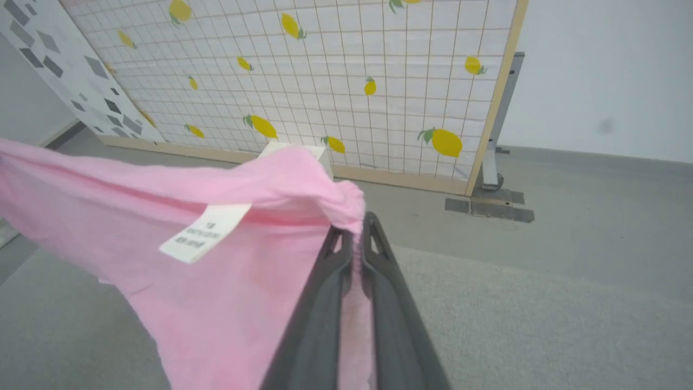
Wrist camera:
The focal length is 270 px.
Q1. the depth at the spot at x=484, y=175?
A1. Roughly 30.9 in.

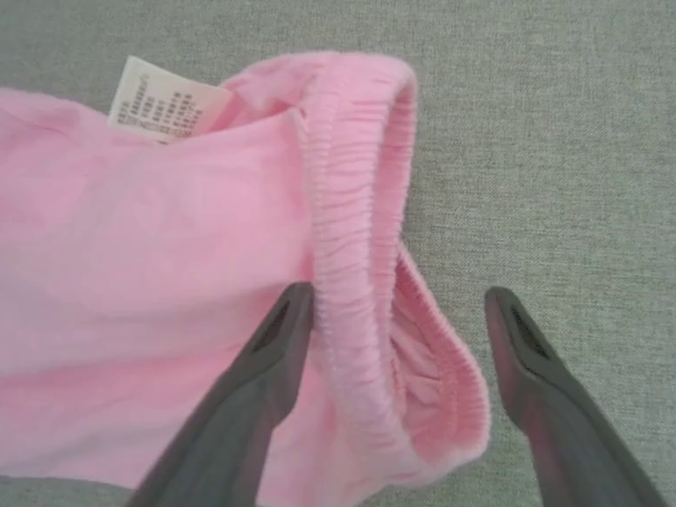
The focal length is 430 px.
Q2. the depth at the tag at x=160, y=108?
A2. Roughly 7.1 in.

